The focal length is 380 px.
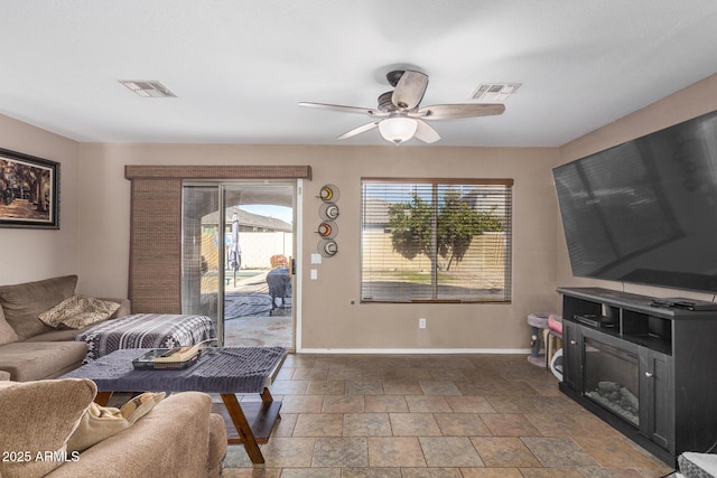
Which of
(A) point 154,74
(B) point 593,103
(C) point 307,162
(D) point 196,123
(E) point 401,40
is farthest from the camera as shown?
(C) point 307,162

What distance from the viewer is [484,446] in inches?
99.6

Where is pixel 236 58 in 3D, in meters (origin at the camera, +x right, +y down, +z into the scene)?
(-0.80, -1.18, 2.47)

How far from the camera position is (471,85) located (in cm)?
288

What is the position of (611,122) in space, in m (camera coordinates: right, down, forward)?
(2.47, -1.14, 3.68)

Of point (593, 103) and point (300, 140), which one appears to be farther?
point (300, 140)

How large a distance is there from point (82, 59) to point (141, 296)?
9.40ft

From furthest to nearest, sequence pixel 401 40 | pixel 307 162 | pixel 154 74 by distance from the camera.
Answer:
pixel 307 162 > pixel 154 74 > pixel 401 40

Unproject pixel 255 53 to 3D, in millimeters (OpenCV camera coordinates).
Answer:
(-650, -1180, 2393)

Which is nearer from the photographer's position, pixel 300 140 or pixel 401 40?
pixel 401 40

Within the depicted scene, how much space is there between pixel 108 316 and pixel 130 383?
2.17 meters

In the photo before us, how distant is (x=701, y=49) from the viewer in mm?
2303

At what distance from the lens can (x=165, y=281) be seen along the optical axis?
4.52 m

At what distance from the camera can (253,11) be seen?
77.3 inches

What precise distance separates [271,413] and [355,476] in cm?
87

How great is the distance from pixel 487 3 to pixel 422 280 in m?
3.26

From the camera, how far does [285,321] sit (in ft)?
15.7

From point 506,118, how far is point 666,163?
56.8 inches

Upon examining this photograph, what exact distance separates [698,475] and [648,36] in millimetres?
2381

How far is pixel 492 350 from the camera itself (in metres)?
4.61

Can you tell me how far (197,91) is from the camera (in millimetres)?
3002

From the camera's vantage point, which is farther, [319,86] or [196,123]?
[196,123]

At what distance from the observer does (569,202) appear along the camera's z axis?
3.46 m
